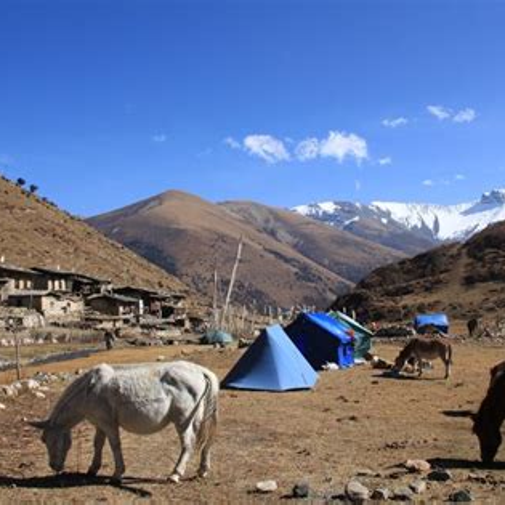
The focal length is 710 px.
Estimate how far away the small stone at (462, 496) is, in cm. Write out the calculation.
Endpoints: (448, 497), (473, 497)
Actual span ≈ 36.2 cm
Span in the image = 473 − 448 = 25 px
Depth = focal length × actual span / span in the image = 710 × 36.2 / 25 = 1028.1 cm
